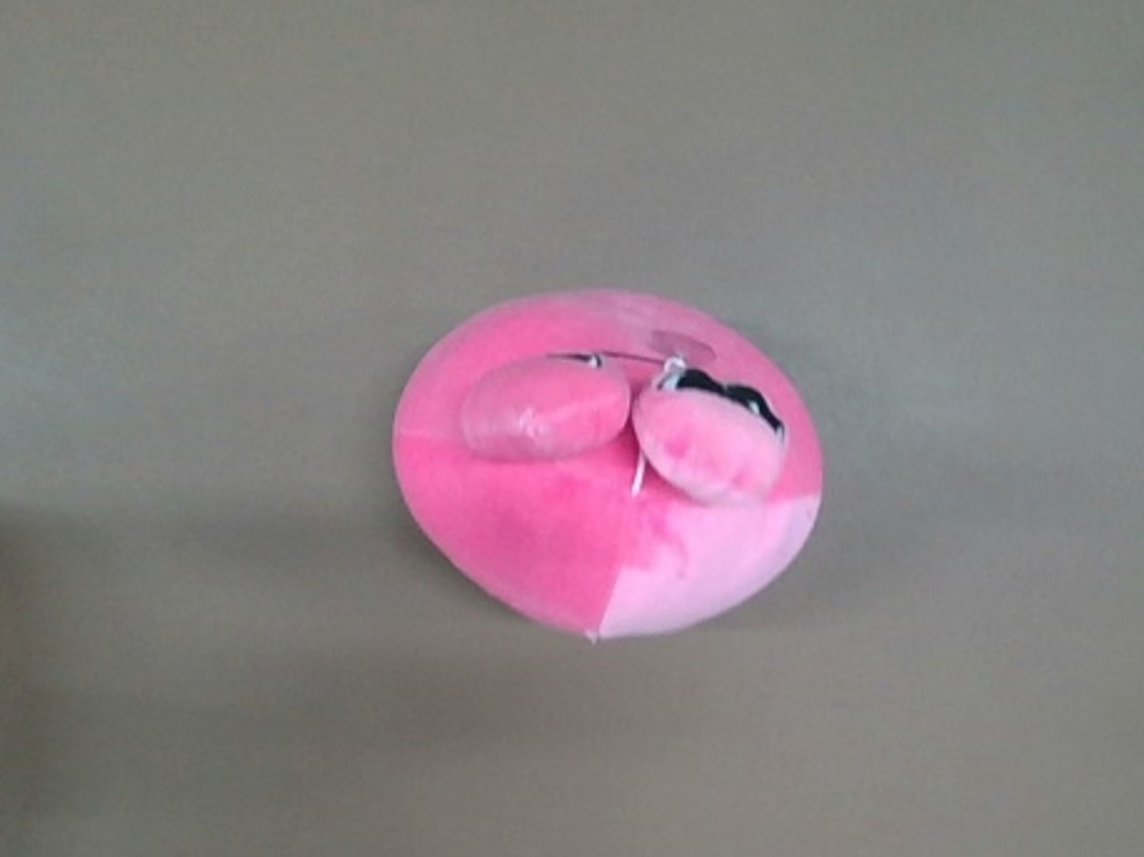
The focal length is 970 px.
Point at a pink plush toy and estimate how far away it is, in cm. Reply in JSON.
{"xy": [608, 458], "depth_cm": 34.6}
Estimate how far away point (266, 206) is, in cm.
48.4
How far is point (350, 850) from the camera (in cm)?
52.2
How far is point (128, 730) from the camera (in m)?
0.515
